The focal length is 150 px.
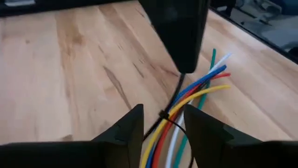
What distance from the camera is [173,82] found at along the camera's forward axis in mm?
214

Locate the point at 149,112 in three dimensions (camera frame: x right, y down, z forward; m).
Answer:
(-0.001, 0.032, 0.182)

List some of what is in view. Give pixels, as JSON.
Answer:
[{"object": "cables", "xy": [195, 95]}]

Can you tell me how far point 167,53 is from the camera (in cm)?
25.4

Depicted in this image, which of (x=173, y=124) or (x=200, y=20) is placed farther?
(x=173, y=124)

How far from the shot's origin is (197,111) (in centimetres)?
9.1

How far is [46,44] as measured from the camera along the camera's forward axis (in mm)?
253

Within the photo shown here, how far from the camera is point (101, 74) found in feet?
0.709

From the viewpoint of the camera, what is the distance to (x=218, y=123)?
0.244ft

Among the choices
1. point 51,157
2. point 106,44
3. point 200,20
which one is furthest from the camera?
point 106,44

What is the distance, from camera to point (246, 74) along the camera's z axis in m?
0.233

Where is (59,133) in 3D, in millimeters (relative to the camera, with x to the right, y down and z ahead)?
(-97, 52, 161)

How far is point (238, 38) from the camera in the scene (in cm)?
29.7

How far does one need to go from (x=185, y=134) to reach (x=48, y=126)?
15.2 centimetres

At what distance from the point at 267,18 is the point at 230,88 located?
4.785 ft

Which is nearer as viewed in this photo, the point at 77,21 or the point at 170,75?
the point at 170,75

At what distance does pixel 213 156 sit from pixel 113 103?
14.2 cm

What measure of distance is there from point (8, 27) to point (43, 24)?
0.193ft
